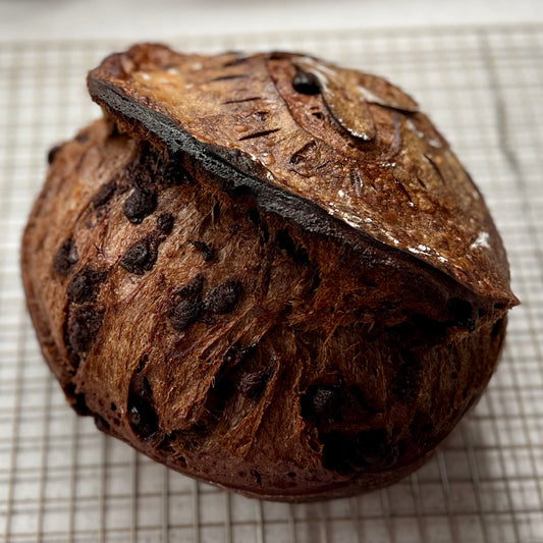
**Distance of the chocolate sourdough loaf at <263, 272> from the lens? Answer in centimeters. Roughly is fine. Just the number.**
44

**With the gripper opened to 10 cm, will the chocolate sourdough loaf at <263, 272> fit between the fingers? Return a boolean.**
False

